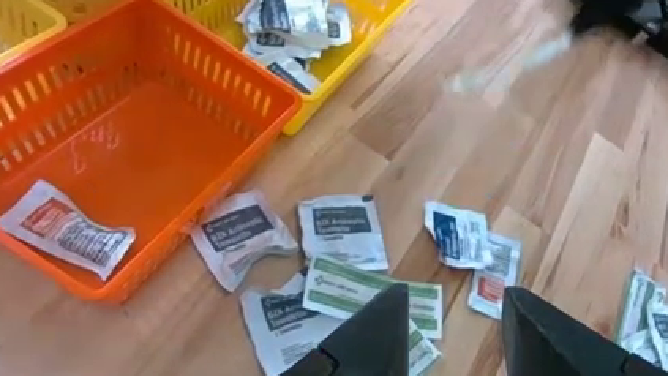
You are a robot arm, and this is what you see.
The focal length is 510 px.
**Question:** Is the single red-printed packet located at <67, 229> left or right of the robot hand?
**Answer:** left

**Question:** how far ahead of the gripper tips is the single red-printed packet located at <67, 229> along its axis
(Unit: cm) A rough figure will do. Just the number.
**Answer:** 15

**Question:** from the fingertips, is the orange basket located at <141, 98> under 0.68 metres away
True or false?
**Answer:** true

